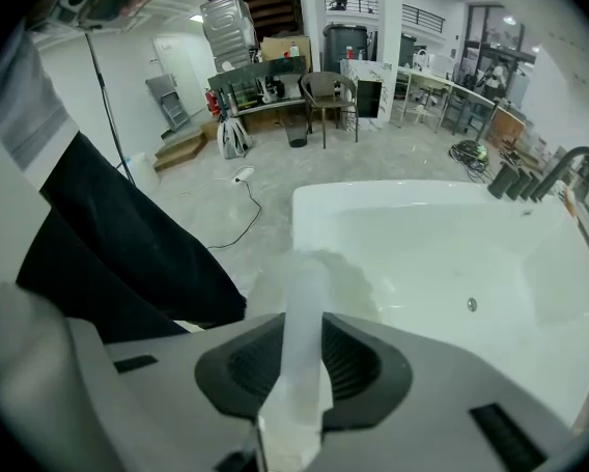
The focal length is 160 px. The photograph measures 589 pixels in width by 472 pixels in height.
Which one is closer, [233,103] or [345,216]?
[345,216]

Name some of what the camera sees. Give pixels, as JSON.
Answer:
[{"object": "bathtub", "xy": [405, 196]}]

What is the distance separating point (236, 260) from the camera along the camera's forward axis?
891mm

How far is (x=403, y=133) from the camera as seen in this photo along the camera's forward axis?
4.924 feet

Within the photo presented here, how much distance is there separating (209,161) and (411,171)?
2129 millimetres

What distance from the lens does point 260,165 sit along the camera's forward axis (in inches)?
55.09

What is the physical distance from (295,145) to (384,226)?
1654 mm

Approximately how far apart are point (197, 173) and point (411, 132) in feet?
8.902

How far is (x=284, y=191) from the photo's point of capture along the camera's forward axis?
3.759 feet

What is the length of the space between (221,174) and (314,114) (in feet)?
4.856

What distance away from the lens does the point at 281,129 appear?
185.0cm

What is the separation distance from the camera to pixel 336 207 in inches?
6.55

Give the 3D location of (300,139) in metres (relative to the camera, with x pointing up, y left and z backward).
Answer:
(1.032, -0.050, -1.511)

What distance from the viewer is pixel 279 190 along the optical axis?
1.162m

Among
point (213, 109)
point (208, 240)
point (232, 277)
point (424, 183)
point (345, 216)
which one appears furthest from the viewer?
point (213, 109)

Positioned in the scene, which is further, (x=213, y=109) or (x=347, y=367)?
(x=213, y=109)

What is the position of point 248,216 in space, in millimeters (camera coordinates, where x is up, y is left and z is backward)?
(137, 322, -1067)

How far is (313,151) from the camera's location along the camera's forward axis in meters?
1.406
